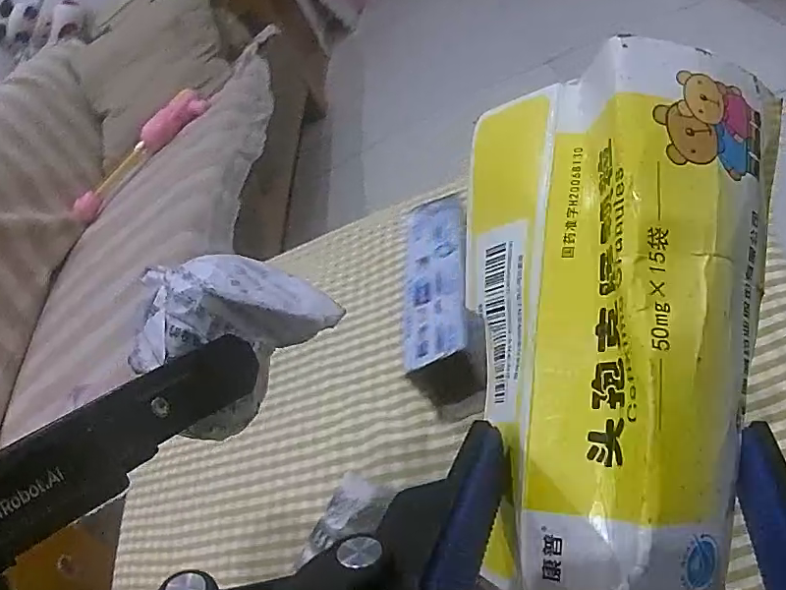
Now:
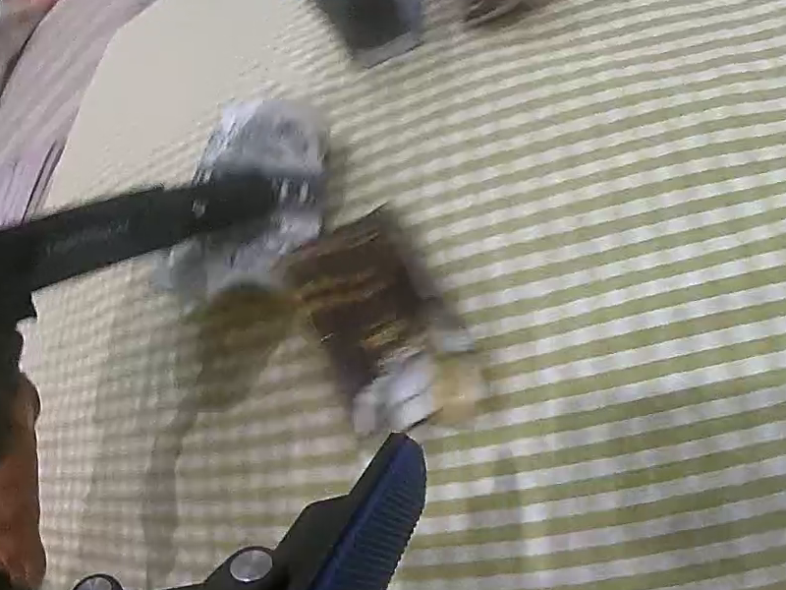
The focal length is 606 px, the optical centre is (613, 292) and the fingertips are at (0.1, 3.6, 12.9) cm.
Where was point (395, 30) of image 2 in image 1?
[472, 388]
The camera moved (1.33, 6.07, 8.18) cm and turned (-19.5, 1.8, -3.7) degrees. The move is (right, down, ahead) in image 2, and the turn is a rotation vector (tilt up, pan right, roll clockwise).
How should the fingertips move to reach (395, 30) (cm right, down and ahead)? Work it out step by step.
Same point in image 1: (472, 388)
Lens distortion: too large to triangulate
Depth by eye: about 25.5 cm
Right of the camera: about -10.4 cm
Down from the camera: about -12.4 cm
Offset = (right, down, depth) - fingertips = (-10.4, -12.4, 25.5) - (0.1, 3.6, 12.9) = (-10.5, -16.0, 12.6) cm
Between the fingers? no
